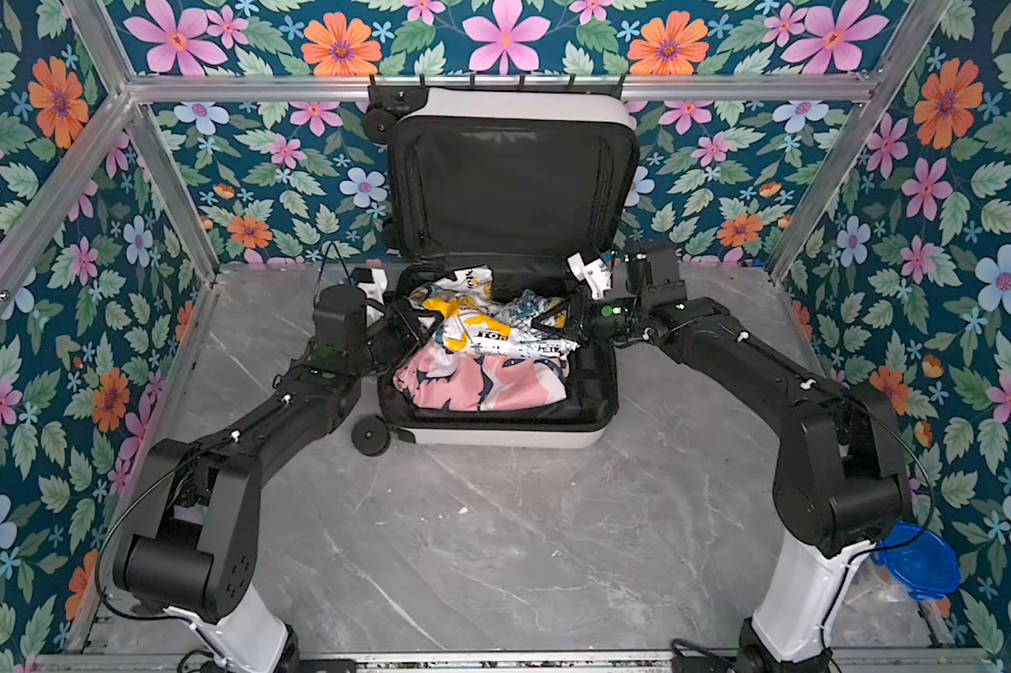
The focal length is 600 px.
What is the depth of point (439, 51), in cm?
91.2
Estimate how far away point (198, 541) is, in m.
0.464
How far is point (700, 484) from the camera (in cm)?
93.1
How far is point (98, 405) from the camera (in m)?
0.917
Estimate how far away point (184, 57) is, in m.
0.909
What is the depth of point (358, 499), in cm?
91.7
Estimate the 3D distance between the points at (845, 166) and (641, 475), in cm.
65.6
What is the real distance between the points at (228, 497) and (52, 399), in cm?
51.6
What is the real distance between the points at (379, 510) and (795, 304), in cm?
91.8
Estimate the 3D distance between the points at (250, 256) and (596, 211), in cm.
71.6
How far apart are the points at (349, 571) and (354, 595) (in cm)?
3.2
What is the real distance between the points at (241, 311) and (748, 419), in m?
0.951
